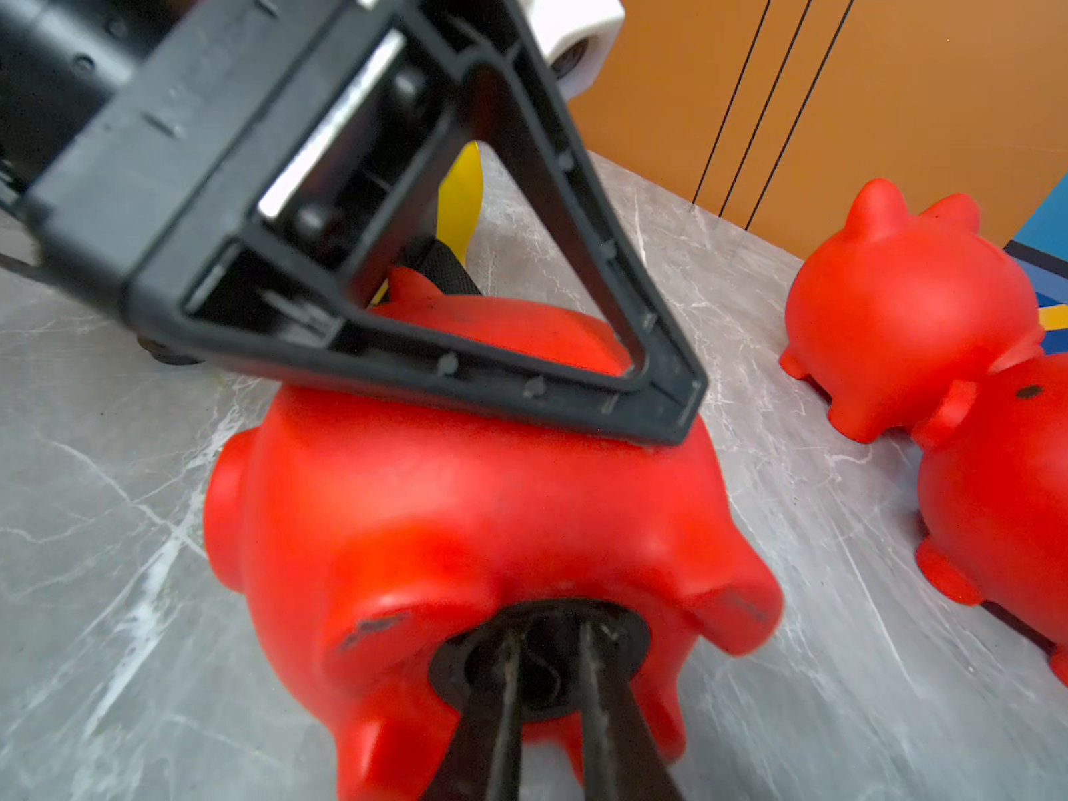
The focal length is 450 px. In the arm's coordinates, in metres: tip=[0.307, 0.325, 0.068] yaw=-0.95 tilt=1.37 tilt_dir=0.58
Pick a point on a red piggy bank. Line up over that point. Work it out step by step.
Red piggy bank: at (1066, 452)
Going straight down, the gripper lands at: (554, 647)
Gap right in the picture ≈ 0.170 m
Gap up in the picture ≈ 0.063 m
Picture right, in the arm's axes = (cos(yaw), sin(yaw)) = (cos(-0.95), sin(-0.95)) = (0.582, -0.813)
Picture up, in the arm's axes = (-sin(yaw), cos(yaw)) = (0.813, 0.582)
Move = gap right × picture right + gap up × picture up = 0.170 × (0.582, -0.813) + 0.063 × (0.813, 0.582) = (0.150, -0.102) m
Goal = tip + move = (0.307, 0.325) + (0.150, -0.102) = (0.457, 0.223) m
Distance to move = √(0.150² + (-0.102)²) = 0.181 m
Lined up before the move (within 0.02 m)? 0.181 ≥ 0.02, so no
